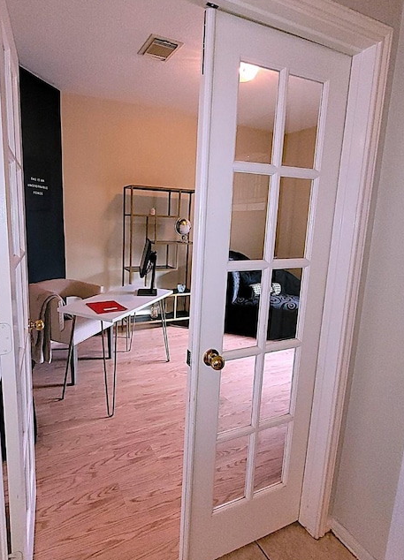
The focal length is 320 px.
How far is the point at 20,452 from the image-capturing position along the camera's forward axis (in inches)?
38.4

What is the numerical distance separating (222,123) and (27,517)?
1.57 metres

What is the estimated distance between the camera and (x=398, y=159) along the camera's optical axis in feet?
3.92

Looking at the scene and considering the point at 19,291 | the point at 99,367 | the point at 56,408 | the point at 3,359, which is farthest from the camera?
the point at 99,367

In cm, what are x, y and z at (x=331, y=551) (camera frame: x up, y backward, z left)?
(-117, -148, -55)

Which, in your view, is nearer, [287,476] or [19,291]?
[19,291]

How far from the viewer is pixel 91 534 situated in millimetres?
1445

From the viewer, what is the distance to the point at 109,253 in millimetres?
3658

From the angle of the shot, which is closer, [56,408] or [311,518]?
[311,518]

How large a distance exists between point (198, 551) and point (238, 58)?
5.95 ft

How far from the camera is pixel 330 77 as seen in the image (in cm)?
115

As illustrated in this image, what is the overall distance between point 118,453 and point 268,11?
7.30 feet

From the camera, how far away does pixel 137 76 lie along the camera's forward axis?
2.52 m

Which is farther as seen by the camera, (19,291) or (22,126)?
(22,126)

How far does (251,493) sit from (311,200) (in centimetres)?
123

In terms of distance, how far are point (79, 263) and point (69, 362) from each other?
1.32 meters

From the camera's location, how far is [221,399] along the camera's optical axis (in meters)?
1.24

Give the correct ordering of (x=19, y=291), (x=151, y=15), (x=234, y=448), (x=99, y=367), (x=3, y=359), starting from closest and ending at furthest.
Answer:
(x=3, y=359) < (x=19, y=291) < (x=234, y=448) < (x=151, y=15) < (x=99, y=367)

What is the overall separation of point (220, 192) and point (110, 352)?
96.8 inches

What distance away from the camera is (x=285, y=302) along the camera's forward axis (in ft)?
4.34

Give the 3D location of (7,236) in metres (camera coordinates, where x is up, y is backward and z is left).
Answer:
(0.12, -0.84, 0.55)

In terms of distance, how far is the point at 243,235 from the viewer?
1.18 metres

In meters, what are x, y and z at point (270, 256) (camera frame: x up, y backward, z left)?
(0.09, -1.17, -0.24)
